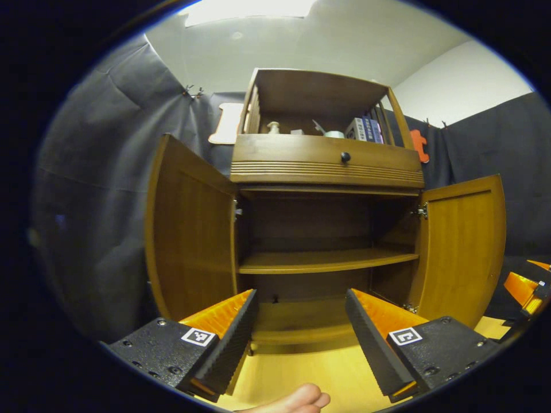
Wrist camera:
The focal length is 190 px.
Distance of the small bottle at x=274, y=127 from the lens (inches)? Answer in a sentence.

It's about 26.9 in away.

Measure the straight-line distance from the brown wooden shoe cabinet at x=326, y=166 to point x=256, y=343. Measure in inches. Answer in a sentence.

That's roughly 23.7 in.

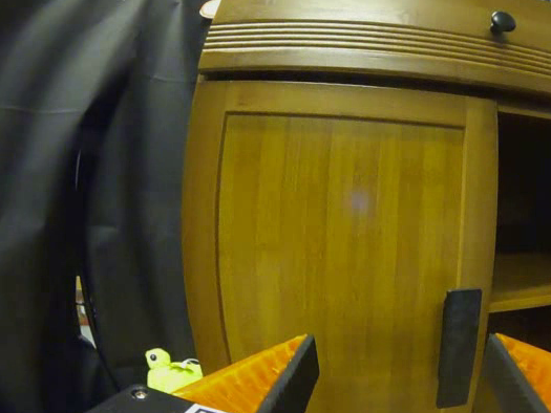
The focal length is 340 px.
Distance of the shoe cabinet at x=422, y=47 from the lens (inches)? Answer in a sentence.

It's about 9.5 in away.

Measure the straight-line distance from the shoe cabinet at x=422, y=47 to point x=327, y=5. Measure in inches. Answer in a sentence.

That's roughly 4.0 in.

